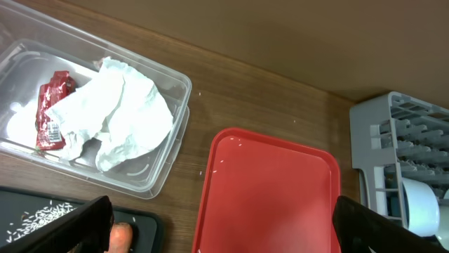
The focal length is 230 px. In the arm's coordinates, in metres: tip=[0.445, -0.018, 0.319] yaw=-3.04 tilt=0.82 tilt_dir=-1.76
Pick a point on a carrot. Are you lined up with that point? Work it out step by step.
Carrot: at (121, 238)
Spot straight below the gripper: (167, 203)
Error right in the image ≈ -0.065 m
Error up in the image ≈ -0.050 m
Image right, in the arm's axes = (cos(yaw), sin(yaw)) = (cos(-3.04), sin(-3.04)) = (-0.995, -0.101)
Image up, in the arm's axes = (-sin(yaw), cos(yaw)) = (0.101, -0.995)
Move = error right * image right + error up * image up = -0.065 * (-0.995, -0.101) + (-0.050) * (0.101, -0.995) = (0.060, 0.056) m
Goal = tip + move = (0.445, -0.018) + (0.060, 0.056) = (0.505, 0.038) m
Distance to move = sqrt(0.060^2 + 0.056^2) = 0.082 m
Lined up (within 0.02 m)? 0.082 >= 0.02, so no
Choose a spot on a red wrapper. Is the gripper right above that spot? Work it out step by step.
Red wrapper: at (58, 88)
Spot straight below the gripper: (167, 203)
Error right in the image ≈ -0.189 m
Error up in the image ≈ 0.173 m
Image right, in the arm's axes = (cos(yaw), sin(yaw)) = (cos(-3.04), sin(-3.04)) = (-0.995, -0.101)
Image up, in the arm's axes = (-sin(yaw), cos(yaw)) = (0.101, -0.995)
Move = error right * image right + error up * image up = -0.189 * (-0.995, -0.101) + 0.173 * (0.101, -0.995) = (0.206, -0.153) m
Goal = tip + move = (0.445, -0.018) + (0.206, -0.153) = (0.651, -0.171) m
Distance to move = sqrt(0.206^2 + (-0.153)^2) = 0.257 m
Lined up (within 0.02 m)? 0.257 >= 0.02, so no
